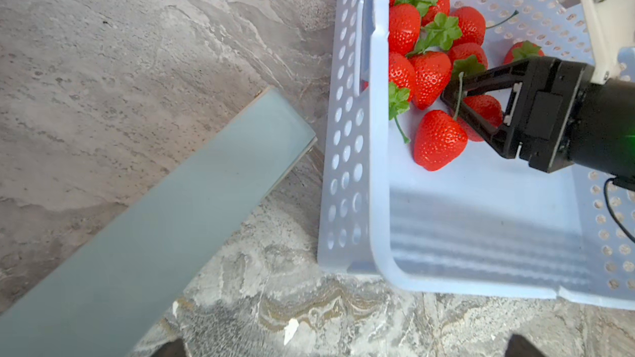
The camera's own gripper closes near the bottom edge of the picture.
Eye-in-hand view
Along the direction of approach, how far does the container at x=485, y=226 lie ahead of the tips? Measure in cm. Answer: About 17.1cm
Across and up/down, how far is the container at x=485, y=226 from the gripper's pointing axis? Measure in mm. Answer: 120mm right, 90mm down
